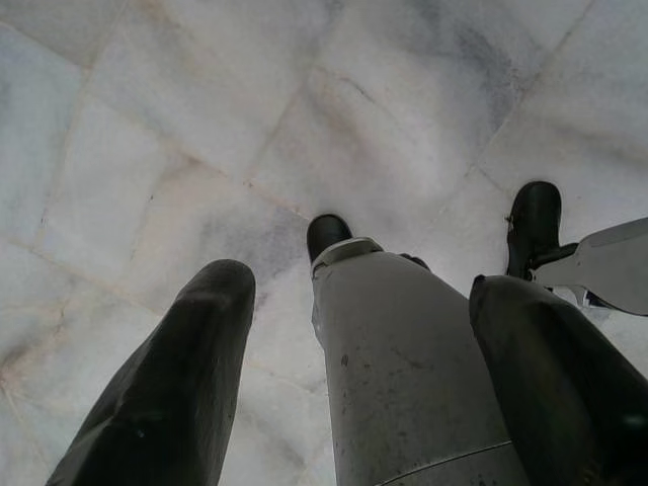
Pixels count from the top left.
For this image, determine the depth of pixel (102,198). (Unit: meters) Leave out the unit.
0.630
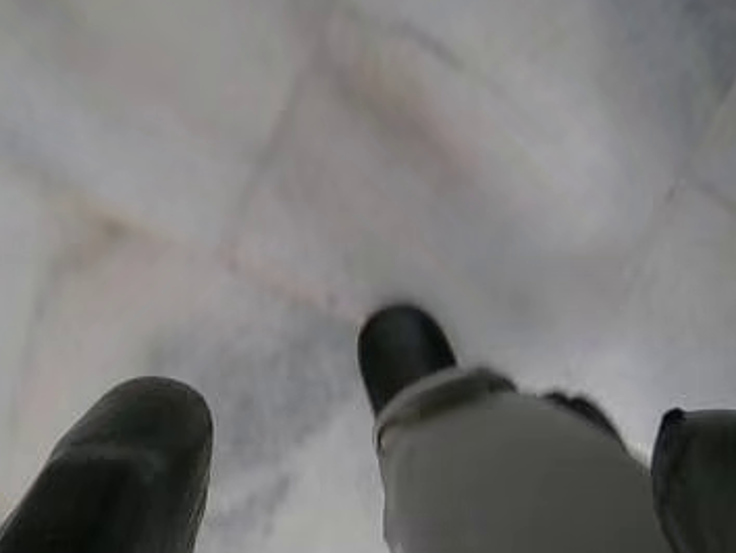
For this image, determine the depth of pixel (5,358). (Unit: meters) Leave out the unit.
0.648
